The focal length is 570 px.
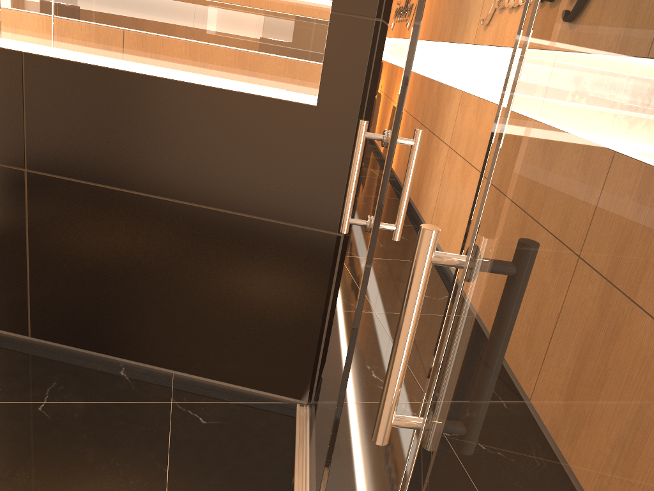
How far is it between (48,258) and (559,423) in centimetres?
277

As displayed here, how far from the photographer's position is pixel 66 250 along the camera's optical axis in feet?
8.85

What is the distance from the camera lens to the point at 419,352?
3.50m

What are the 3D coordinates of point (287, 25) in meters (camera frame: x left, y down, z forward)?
(0.15, -0.86, 2.22)

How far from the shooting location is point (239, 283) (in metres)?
2.61

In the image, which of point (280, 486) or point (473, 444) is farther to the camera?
point (280, 486)

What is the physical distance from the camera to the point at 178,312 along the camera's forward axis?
2.71 meters

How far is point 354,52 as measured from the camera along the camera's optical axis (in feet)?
7.25

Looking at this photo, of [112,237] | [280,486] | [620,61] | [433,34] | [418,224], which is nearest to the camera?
[620,61]

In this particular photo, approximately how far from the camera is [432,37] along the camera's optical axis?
22.1ft

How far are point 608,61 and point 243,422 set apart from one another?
2494 millimetres

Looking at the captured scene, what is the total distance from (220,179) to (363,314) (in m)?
1.74

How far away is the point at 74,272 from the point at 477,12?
4.08 meters

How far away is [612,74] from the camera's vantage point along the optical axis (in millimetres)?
395

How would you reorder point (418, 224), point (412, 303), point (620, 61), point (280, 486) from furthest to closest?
point (418, 224) > point (280, 486) > point (412, 303) > point (620, 61)

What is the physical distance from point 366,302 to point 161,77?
2241mm

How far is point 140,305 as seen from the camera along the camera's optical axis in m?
2.73

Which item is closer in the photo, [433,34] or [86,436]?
[86,436]

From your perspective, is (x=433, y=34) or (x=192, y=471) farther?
(x=433, y=34)

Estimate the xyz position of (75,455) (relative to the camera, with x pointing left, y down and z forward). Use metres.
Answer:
(1.01, 0.84, 2.28)

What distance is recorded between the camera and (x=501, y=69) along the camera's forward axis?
13.9 ft

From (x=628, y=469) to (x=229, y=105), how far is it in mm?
2226

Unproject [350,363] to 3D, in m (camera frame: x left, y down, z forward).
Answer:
(-0.07, 0.35, 1.68)
